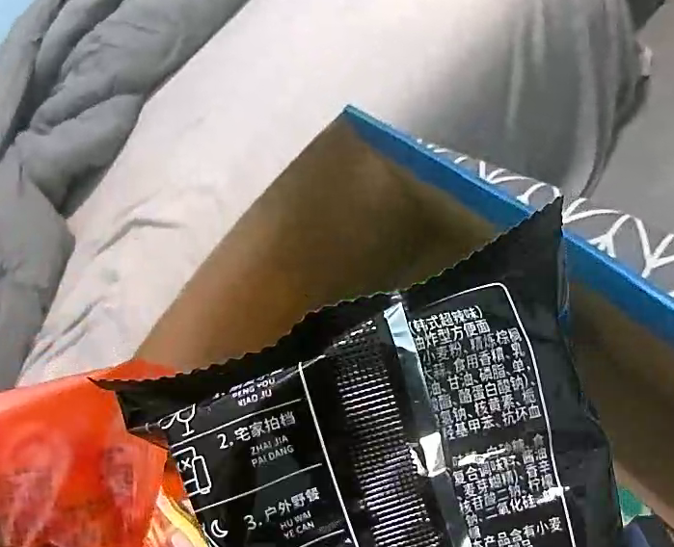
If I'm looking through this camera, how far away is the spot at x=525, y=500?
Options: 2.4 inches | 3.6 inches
3.6 inches

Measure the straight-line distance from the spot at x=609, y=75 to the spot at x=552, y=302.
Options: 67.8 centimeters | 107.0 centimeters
107.0 centimeters

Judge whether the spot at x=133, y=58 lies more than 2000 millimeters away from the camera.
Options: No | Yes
No

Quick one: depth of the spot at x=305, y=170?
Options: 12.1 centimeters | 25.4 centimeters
25.4 centimeters

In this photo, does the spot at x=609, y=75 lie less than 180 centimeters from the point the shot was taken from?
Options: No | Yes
Yes

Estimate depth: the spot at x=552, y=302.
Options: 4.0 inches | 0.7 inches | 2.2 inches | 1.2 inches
4.0 inches

